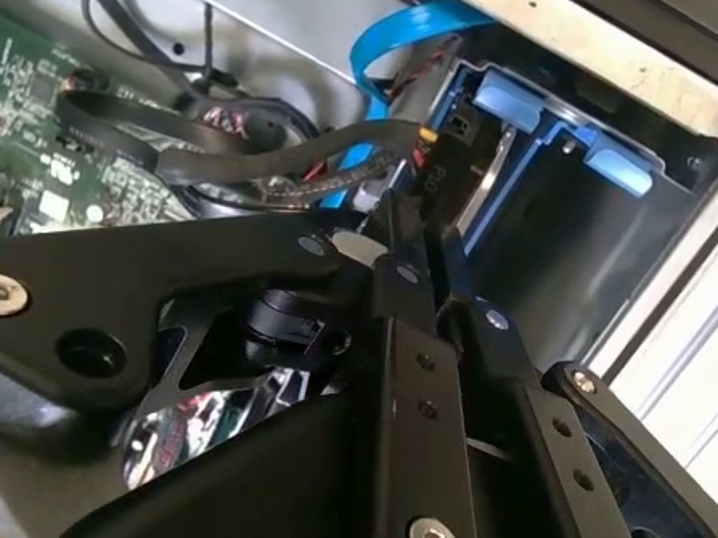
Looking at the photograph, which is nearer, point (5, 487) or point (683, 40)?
point (5, 487)

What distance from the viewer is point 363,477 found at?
7.4 centimetres

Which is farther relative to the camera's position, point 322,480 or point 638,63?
point 638,63

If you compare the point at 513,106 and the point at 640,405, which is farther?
the point at 640,405

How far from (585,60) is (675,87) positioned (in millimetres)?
21

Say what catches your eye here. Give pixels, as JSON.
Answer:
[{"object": "flat black cable", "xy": [281, 166]}, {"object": "black wire connector", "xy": [442, 135]}, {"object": "blue flat cable", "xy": [397, 39]}]

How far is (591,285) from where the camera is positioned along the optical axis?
0.642ft

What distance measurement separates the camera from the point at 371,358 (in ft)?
0.316

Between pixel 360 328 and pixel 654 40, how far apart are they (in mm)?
90

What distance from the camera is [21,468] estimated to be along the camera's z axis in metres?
0.067

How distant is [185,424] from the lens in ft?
0.932

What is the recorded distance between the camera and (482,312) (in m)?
0.131

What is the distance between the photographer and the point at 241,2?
0.209m

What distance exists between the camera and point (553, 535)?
0.243ft

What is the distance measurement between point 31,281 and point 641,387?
33.9 cm

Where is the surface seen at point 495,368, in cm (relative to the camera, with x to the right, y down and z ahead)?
(2.4, 1.7, 10.9)

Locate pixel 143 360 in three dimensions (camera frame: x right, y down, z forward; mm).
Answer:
(-25, 11, 74)

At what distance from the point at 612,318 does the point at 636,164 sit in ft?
0.137
